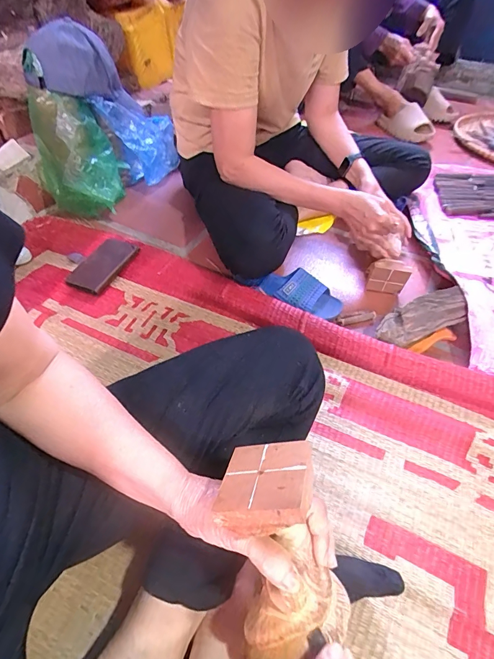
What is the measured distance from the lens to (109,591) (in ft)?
1.39

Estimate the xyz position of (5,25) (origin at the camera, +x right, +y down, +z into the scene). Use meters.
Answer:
(-0.505, -0.636, 0.785)

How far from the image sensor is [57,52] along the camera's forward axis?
69.2 centimetres

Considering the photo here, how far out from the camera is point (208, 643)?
1.160ft

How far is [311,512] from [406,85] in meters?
1.56

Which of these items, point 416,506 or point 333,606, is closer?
point 333,606

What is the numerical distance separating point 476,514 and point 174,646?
397mm

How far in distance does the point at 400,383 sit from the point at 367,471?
0.538ft

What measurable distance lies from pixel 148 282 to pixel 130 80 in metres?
0.68

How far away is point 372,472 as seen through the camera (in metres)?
0.53

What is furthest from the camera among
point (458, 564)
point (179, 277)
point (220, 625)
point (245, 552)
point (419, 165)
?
point (419, 165)

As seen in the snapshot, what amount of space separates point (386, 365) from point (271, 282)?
0.28 meters

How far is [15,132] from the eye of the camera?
819 mm

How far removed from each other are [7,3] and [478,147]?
4.191 ft

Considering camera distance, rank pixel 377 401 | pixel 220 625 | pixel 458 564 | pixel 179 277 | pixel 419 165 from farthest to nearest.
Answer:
1. pixel 419 165
2. pixel 179 277
3. pixel 377 401
4. pixel 458 564
5. pixel 220 625

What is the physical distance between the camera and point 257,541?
29.3 centimetres

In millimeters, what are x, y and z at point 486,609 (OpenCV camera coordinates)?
(271, 315, 423)

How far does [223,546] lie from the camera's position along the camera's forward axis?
1.004ft

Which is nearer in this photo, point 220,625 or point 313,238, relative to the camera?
point 220,625

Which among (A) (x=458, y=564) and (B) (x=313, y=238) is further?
(B) (x=313, y=238)

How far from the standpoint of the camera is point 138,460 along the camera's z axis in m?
0.34

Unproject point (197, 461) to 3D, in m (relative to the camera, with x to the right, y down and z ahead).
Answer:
(-0.051, 0.134, 0.382)

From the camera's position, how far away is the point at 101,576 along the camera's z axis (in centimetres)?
43.1
